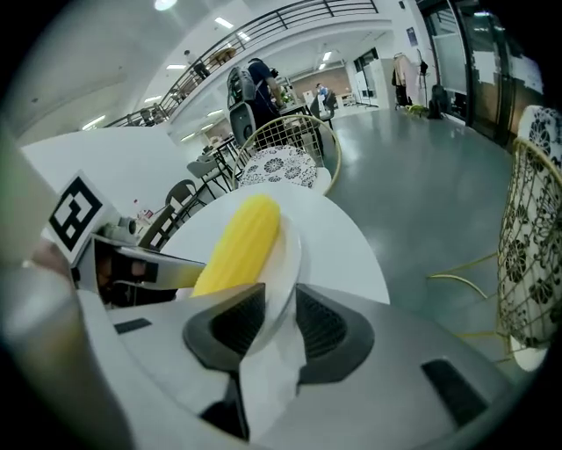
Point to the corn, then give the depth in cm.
(239, 244), 12.6 centimeters
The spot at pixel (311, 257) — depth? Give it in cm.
approximately 13.4 centimeters
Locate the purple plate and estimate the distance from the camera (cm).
No purple plate in view, so I can't say.
